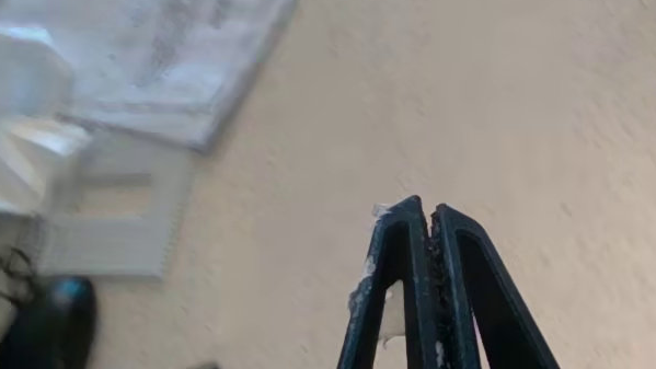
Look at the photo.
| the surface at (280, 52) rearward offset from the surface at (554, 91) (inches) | 4.4 |
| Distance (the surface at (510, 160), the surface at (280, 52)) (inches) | 8.3 |
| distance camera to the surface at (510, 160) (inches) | 17.2 |
